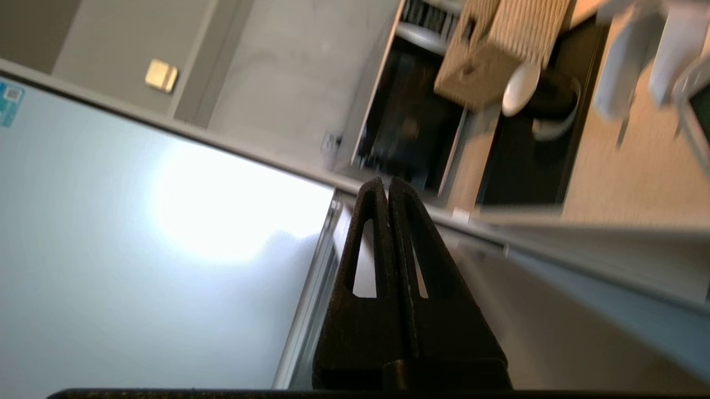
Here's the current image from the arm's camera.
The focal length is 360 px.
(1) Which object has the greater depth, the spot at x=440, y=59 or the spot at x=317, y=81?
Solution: The spot at x=317, y=81
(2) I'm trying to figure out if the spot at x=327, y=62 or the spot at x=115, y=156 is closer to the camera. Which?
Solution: The spot at x=115, y=156
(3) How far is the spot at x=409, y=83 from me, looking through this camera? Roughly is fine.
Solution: 100 centimetres
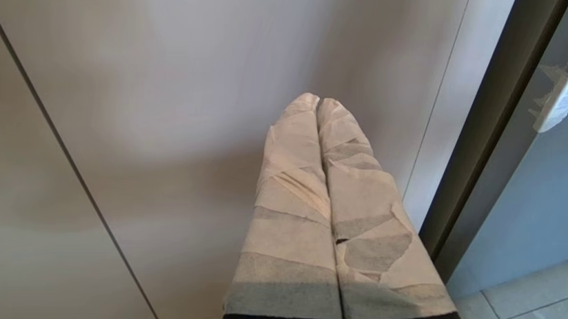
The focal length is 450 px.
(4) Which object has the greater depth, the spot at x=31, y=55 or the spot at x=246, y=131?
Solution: The spot at x=246, y=131
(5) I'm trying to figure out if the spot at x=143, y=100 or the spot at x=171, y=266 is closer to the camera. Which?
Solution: The spot at x=143, y=100
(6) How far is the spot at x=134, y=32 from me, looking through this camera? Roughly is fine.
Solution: 39 centimetres
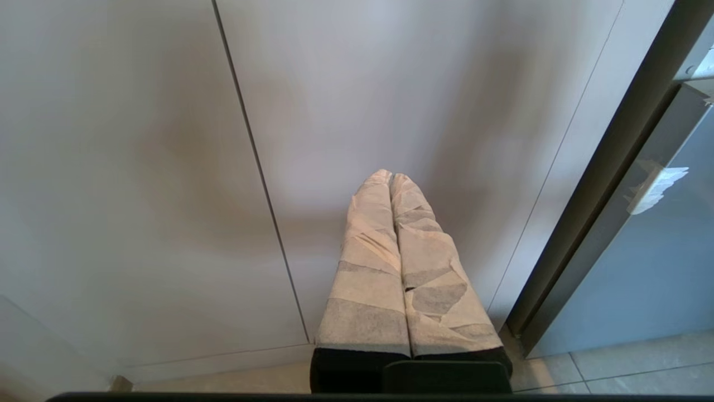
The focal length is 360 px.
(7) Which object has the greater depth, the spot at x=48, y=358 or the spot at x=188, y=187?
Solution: The spot at x=48, y=358
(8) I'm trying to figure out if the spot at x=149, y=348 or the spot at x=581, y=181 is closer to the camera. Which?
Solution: The spot at x=581, y=181
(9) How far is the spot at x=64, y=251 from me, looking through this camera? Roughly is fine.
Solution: 55 centimetres
